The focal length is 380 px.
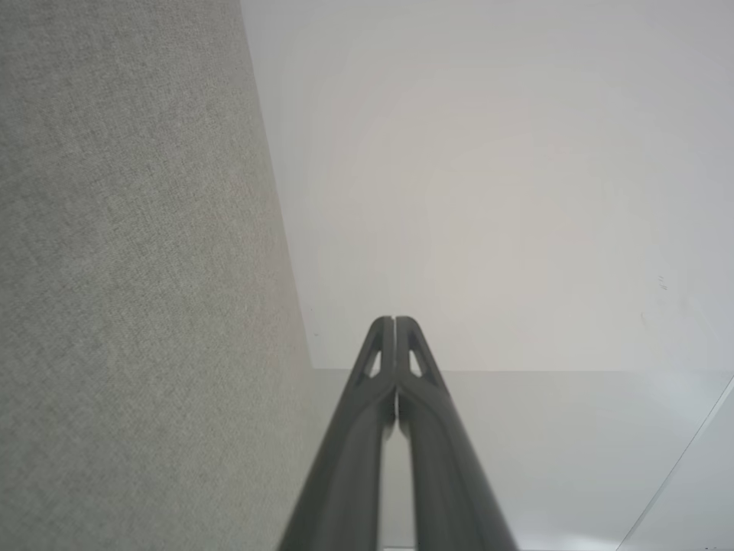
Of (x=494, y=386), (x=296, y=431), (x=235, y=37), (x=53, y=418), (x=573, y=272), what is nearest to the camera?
(x=53, y=418)

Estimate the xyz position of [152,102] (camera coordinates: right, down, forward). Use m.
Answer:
(-0.119, -0.096, 0.213)

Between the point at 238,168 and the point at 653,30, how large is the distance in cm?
53.5

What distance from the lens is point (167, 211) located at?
0.736 ft

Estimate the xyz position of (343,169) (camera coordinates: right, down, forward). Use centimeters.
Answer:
(-3.6, -16.5, 58.5)

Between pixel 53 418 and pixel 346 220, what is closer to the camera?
pixel 53 418

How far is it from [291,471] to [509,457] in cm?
74.1

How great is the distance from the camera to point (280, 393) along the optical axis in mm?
406

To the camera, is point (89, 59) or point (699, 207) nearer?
point (89, 59)

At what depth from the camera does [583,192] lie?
0.55 meters

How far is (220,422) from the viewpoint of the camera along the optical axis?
0.909ft

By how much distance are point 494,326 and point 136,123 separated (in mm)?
654

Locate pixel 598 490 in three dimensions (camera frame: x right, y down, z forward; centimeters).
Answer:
(63.0, 58.9, 97.4)

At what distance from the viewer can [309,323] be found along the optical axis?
0.77 metres

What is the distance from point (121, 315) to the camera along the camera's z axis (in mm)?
189

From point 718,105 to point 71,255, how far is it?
2.336 feet

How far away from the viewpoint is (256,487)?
341 millimetres

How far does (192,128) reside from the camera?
0.25 metres

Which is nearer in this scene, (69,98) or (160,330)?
(69,98)

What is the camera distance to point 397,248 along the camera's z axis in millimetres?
650

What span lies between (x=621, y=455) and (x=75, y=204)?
45.79 inches

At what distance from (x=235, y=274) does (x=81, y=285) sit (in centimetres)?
13.7

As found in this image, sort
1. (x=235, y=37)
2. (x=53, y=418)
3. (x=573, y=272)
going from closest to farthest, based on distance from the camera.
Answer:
(x=53, y=418) < (x=235, y=37) < (x=573, y=272)
